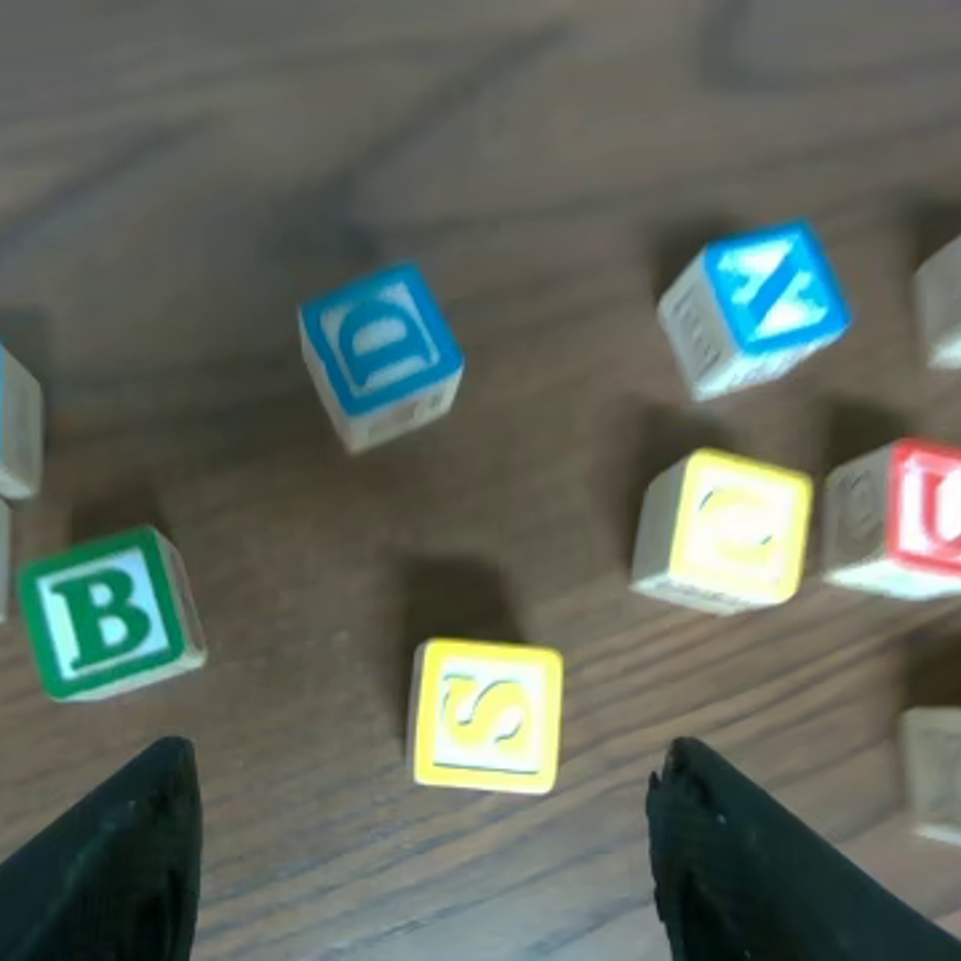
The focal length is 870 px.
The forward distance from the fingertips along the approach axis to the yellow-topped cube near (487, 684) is 76 mm.
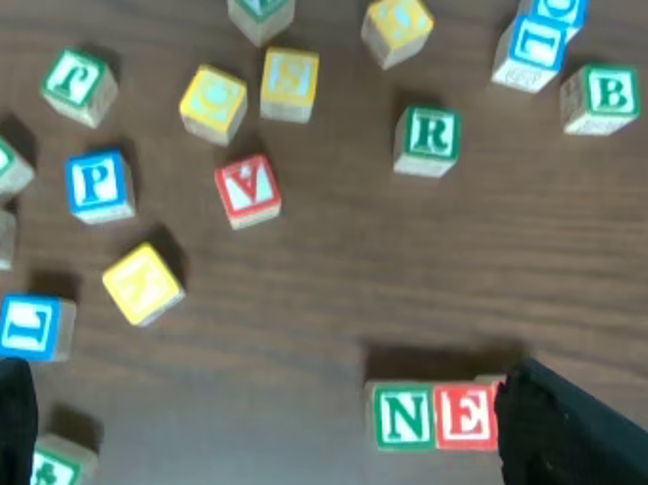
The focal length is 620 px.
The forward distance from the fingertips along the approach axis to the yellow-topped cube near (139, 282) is 192 mm.
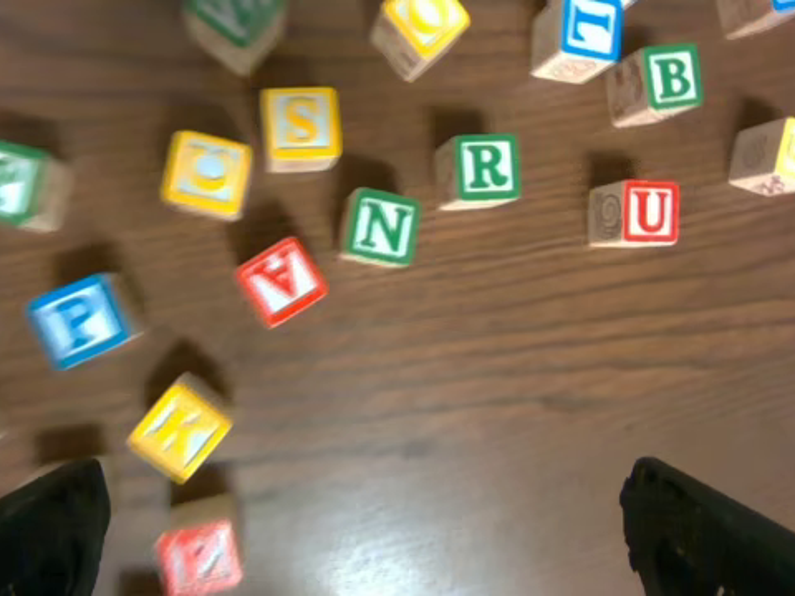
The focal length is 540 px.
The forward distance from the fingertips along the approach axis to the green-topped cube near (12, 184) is 135 mm.
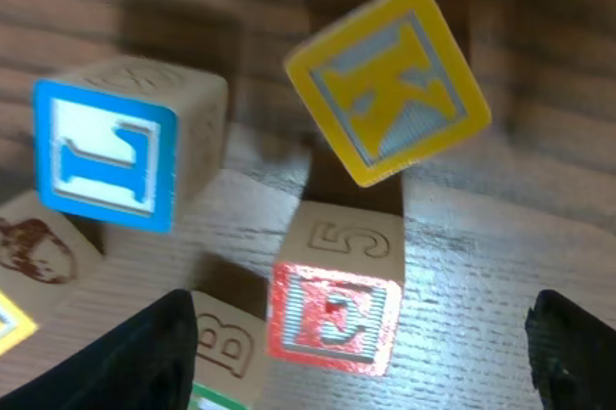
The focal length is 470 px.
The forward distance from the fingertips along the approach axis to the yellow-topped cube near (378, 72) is 13 mm.
